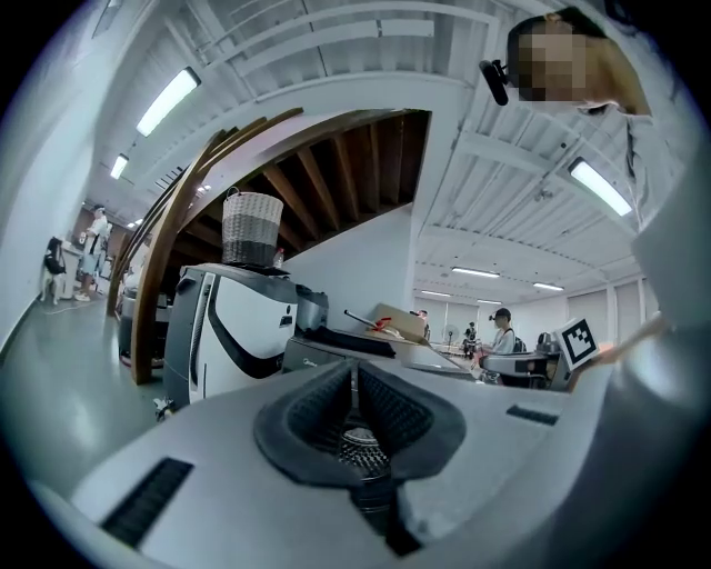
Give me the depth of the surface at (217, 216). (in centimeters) 106.7
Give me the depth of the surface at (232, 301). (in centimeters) 66.9
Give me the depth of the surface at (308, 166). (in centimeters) 109.0
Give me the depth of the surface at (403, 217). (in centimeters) 212.5
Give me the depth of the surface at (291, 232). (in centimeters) 181.3
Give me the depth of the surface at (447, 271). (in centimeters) 418.0
